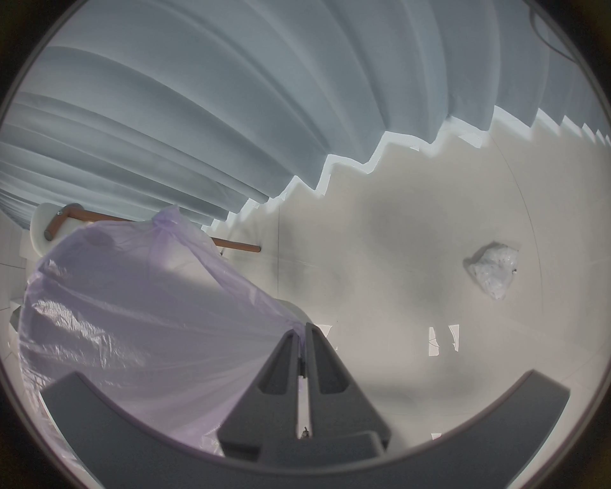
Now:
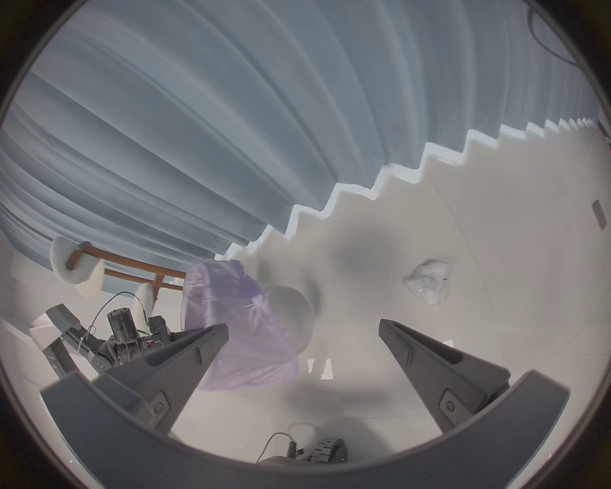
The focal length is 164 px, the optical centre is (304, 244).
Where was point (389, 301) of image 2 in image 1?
[443, 286]
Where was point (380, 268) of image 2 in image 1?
[436, 244]
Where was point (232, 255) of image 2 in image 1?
[248, 214]
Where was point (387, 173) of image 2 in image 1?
[449, 128]
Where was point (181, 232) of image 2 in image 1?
[188, 186]
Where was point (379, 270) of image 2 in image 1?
[435, 246]
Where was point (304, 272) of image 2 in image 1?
[337, 238]
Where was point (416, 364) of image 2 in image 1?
on the gripper
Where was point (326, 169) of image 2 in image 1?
[377, 110]
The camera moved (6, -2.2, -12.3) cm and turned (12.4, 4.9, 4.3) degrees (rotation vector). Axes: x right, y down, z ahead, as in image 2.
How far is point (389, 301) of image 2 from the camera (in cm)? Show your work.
In image 1: (443, 286)
Lens distortion: too large to triangulate
Estimated depth ≈ 43.2 cm
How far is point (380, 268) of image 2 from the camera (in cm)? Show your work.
In image 1: (436, 244)
Lens distortion: too large to triangulate
Estimated depth ≈ 47.9 cm
